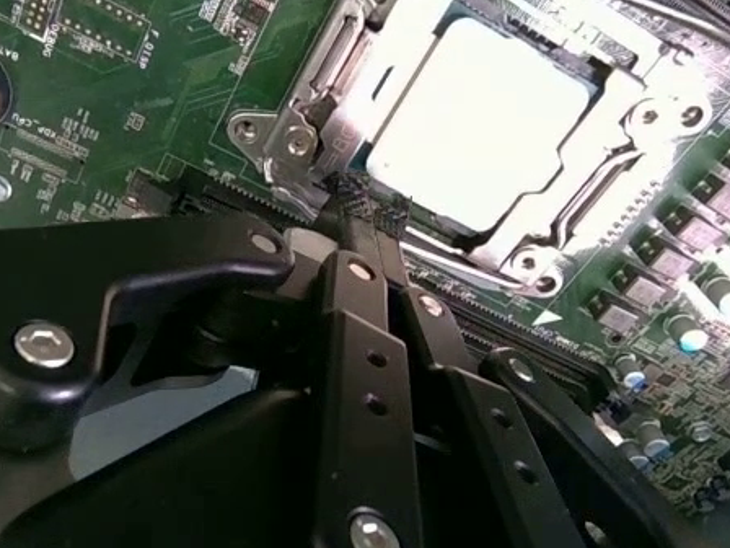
Check: the point near (634,105) nearer than 10 inches to camera? Return JSON.
=> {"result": true}
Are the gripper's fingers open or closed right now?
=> Closed, or nearly so
Can you tell if the spot at pixel (483,245) is closer to the camera than the spot at pixel (334,54)? Return JSON.
=> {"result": false}
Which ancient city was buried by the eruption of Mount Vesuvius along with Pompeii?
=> Herculaneum
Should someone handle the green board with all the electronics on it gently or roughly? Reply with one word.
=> Gently
How far into the scene is the spot at pixel (465,186), counting from the camera? (in inches) Return JSON.
=> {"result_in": 6.4}
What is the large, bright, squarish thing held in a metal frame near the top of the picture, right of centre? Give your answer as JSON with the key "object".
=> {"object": "CPU"}
What's the z-distance of the spot at pixel (496,433) from the camera? (in inches) Return JSON.
=> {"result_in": 3.6}
